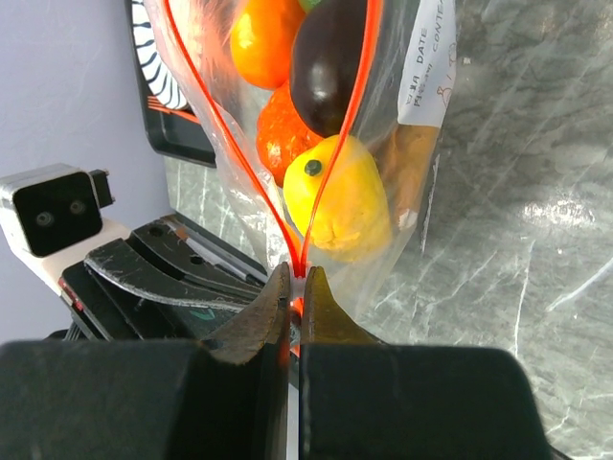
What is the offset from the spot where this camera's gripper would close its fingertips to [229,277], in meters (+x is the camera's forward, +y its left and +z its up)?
(0.046, 0.039, -0.007)

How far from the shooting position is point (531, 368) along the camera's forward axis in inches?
10.57

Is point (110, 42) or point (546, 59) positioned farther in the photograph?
point (110, 42)

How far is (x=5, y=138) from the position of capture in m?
0.512

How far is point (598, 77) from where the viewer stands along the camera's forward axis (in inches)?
7.87

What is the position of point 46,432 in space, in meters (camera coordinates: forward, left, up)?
(0.029, 0.021, -0.016)

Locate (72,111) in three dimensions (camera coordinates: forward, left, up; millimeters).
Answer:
(555, 361, 174)

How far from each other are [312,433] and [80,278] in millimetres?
206

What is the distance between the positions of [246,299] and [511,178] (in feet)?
0.615

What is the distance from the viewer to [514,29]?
222 mm

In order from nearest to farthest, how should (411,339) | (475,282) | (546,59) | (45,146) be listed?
(546,59)
(475,282)
(411,339)
(45,146)

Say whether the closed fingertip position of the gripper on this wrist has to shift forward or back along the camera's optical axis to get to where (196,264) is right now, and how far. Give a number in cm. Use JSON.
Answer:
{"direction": "forward", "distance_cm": 5.9}

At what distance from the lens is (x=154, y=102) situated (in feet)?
1.881

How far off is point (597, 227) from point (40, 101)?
0.657 metres

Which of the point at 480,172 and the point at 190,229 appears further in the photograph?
the point at 190,229

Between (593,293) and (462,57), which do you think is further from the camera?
(462,57)

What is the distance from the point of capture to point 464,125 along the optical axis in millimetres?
258

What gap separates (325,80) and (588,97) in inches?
5.88

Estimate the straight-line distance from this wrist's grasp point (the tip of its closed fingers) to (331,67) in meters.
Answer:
0.095

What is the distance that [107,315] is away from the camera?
192 millimetres

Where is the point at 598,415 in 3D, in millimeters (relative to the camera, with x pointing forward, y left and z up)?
(244, -186, -123)

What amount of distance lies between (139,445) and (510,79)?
0.266 metres

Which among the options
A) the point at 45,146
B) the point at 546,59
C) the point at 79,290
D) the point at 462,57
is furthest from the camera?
the point at 45,146

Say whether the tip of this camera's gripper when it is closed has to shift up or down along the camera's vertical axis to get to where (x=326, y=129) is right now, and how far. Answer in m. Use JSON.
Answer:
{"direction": "up", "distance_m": 0.067}

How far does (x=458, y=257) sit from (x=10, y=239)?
290mm

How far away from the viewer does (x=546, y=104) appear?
0.220 meters

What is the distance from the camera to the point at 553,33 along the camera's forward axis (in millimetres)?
209
